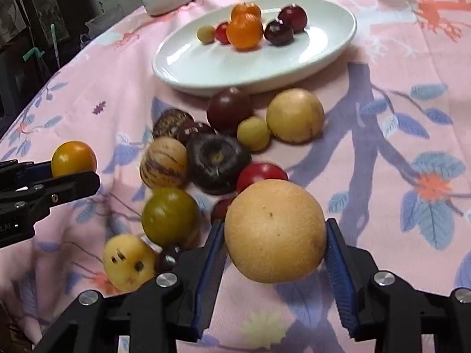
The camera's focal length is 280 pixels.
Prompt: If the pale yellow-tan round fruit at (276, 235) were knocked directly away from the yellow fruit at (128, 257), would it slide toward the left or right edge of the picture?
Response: right

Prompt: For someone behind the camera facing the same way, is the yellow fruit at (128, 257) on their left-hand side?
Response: yes

